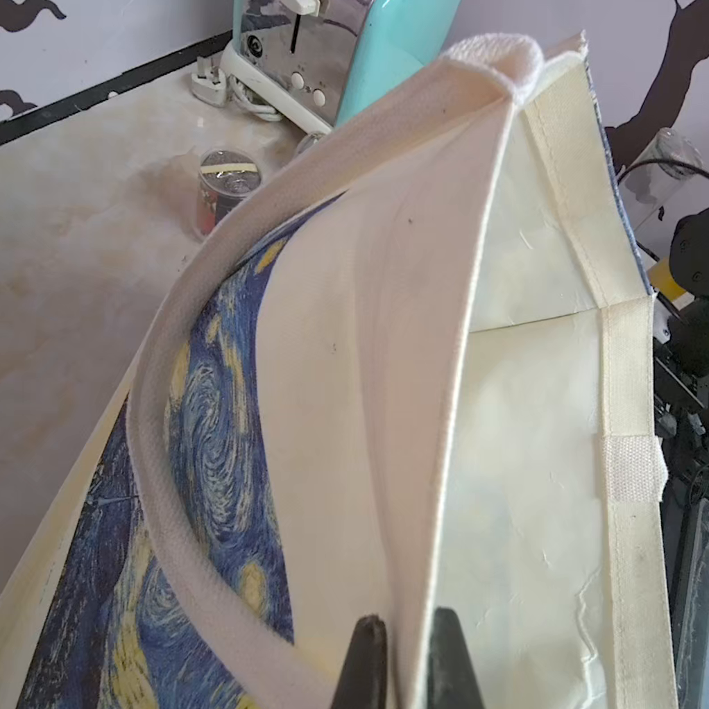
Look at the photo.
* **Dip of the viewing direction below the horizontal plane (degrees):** 56
